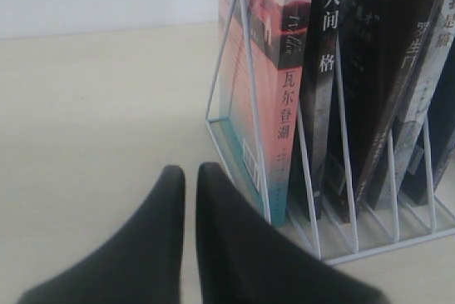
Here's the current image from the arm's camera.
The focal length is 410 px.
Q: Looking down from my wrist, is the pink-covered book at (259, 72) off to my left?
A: Nope.
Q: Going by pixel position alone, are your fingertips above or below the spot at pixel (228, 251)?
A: Above.
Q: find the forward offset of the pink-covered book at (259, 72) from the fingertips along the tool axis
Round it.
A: About 19 centimeters.
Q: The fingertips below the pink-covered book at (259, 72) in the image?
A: Yep.
